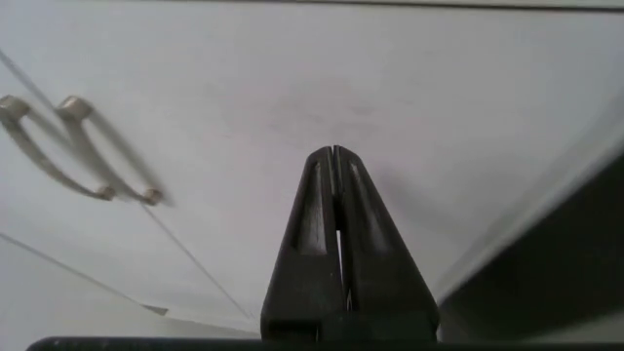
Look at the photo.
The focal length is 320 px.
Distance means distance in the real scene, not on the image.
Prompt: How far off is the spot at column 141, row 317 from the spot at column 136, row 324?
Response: roughly 1.8 cm

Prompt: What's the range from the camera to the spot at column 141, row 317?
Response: roughly 77.5 cm

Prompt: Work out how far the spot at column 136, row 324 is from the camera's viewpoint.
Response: roughly 76.3 cm

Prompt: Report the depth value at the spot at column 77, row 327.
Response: roughly 74.7 cm

